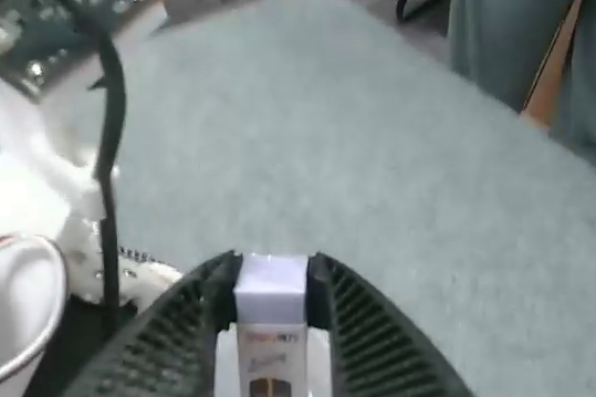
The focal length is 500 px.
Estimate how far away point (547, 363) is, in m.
0.378
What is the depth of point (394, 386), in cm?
8.6
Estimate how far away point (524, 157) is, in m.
0.513
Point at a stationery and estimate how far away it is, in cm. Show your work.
Location: (270, 376)
Edges: (238, 359), (306, 359)
Size in the image = 306 - 238 = 68 px
True size ≈ 1.8 cm
Depth = focal length · true size / size in the image = 500 · 1.8 / 68 = 13.2 cm
